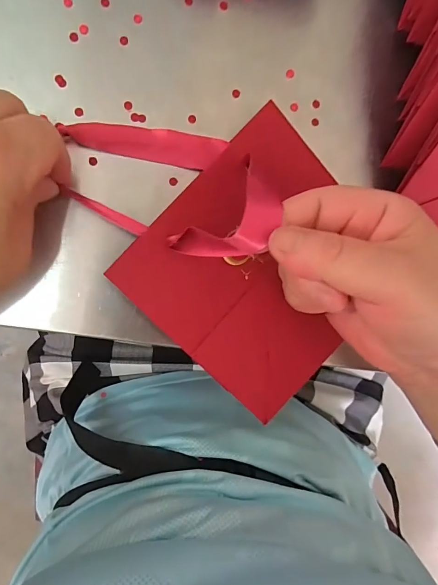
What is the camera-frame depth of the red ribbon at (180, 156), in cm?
19.1
